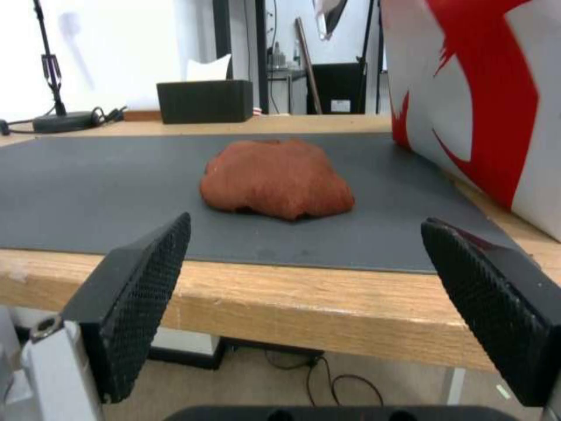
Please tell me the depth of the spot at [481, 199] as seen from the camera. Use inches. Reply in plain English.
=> The spot at [481, 199] lies at roughly 14.1 inches from the camera.
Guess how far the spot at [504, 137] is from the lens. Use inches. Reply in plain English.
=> The range from the camera to the spot at [504, 137] is 12.0 inches.
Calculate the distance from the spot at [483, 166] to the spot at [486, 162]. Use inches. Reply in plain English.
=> A straight line from the spot at [483, 166] to the spot at [486, 162] would be 0.3 inches long.
